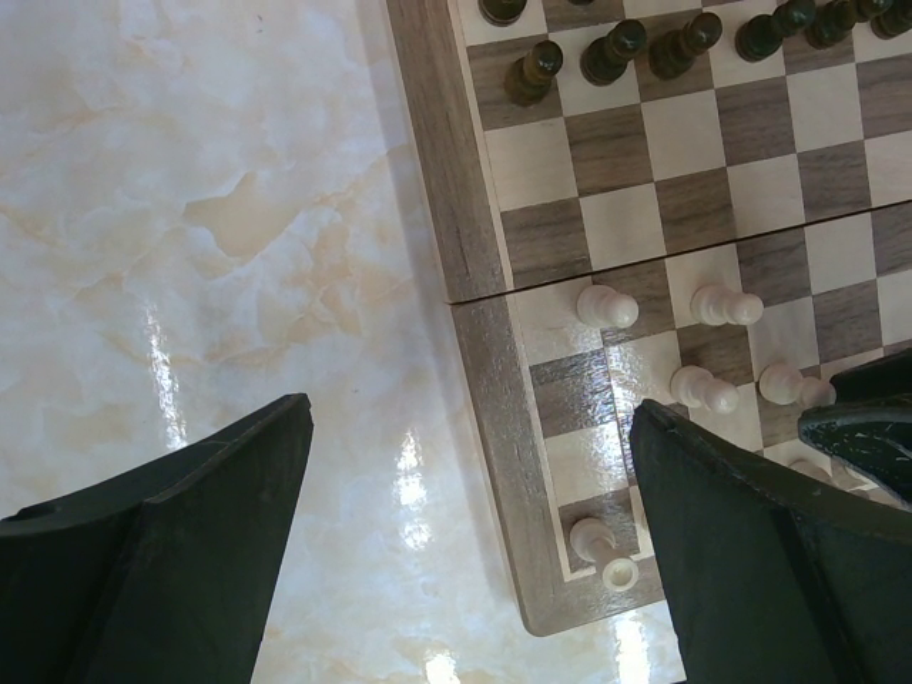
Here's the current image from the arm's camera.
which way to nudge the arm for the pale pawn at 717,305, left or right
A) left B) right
B
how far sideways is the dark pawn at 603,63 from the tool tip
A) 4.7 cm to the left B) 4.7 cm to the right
B
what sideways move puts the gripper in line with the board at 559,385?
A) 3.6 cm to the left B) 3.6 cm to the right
B
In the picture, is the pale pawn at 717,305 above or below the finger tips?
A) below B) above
B
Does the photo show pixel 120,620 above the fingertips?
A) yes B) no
B
